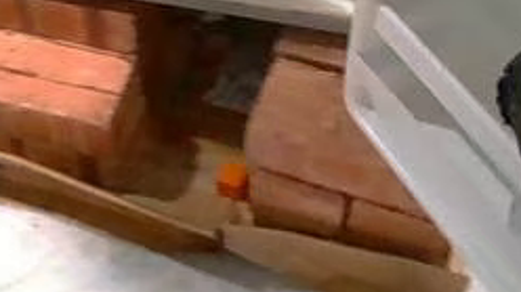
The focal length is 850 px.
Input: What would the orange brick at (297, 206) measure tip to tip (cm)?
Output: ~8.9 centimeters
